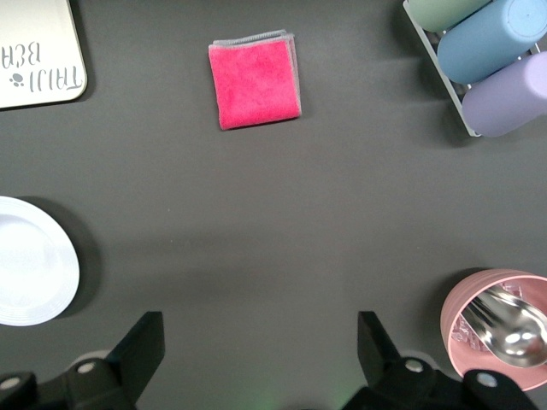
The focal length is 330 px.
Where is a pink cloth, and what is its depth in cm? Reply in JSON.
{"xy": [255, 70], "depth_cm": 46.8}
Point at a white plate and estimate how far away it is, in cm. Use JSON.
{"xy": [38, 260], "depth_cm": 54.3}
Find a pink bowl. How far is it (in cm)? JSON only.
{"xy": [466, 359], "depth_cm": 52.7}
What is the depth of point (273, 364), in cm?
59.5
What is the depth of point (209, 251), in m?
0.55
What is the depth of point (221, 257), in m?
0.55
